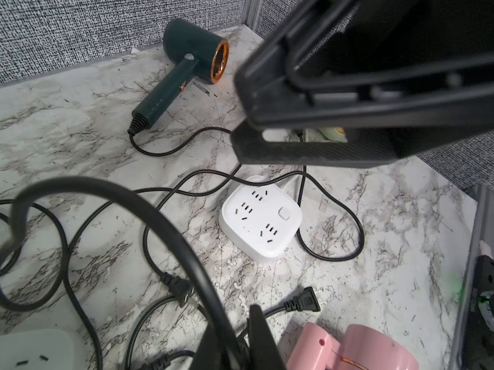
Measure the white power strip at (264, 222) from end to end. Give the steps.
True size ~ 9.4 cm
Edges: (230, 194), (288, 242)
Size in pixels = sqrt((288 - 230)**2 + (242 - 194)**2) = 75 px
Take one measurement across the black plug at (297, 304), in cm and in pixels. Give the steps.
True size ~ 4.0 cm
Edges: (285, 310), (316, 297)
Size in pixels = sqrt((316 - 285)**2 + (310 - 297)**2) = 34 px
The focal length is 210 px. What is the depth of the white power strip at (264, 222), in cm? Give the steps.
Distance from the camera = focal length * true size / size in pixels = 210 * 9.4 / 75 = 26.3 cm
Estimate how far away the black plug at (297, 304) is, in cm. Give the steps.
Distance from the camera = focal length * true size / size in pixels = 210 * 4.0 / 34 = 24.7 cm
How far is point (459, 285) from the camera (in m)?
0.336
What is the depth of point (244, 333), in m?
0.226
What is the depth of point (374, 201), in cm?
37.9
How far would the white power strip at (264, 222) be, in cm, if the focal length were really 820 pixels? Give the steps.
Distance from the camera = focal length * true size / size in pixels = 820 * 9.4 / 75 = 102.8 cm
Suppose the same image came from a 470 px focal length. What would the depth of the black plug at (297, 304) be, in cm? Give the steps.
Distance from the camera = focal length * true size / size in pixels = 470 * 4.0 / 34 = 55.3 cm
